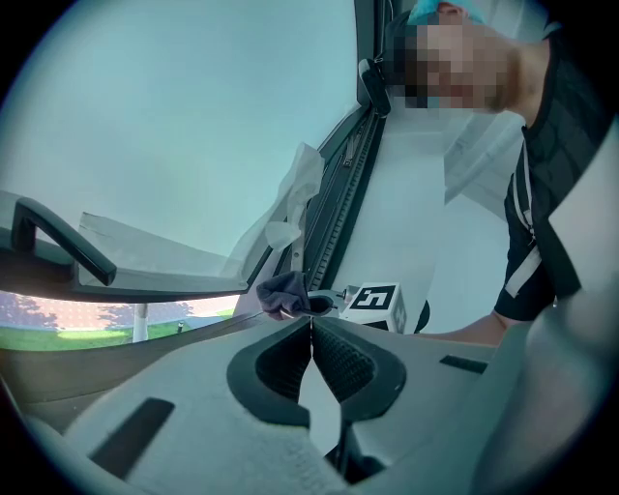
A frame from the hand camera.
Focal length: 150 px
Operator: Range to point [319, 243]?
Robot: Approx. 358 millimeters.
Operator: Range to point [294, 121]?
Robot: Approx. 262 millimeters.
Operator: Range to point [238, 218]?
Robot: Approx. 275 millimeters.
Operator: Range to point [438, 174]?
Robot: Approx. 380 millimeters.
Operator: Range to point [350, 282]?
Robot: Approx. 368 millimeters.
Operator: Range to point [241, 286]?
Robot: Approx. 333 millimeters.
